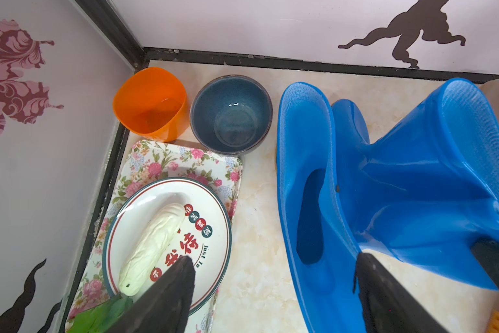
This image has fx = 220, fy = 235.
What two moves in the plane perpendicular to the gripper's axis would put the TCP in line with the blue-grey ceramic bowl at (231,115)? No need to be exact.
Aligning the claw with the blue-grey ceramic bowl at (231,115) in the end effector's frame takes 8 cm left and 5 cm down.
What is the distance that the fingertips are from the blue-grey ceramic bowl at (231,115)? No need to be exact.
From the end effector fingertips to the blue-grey ceramic bowl at (231,115) it is 35 cm.
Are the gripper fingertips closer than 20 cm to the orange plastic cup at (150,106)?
Nope
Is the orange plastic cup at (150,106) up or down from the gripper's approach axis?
In the tool frame, pointing straight at the orange plastic cup at (150,106) requires the gripper to move down.
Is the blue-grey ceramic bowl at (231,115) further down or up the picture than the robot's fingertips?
The blue-grey ceramic bowl at (231,115) is further up in the picture.
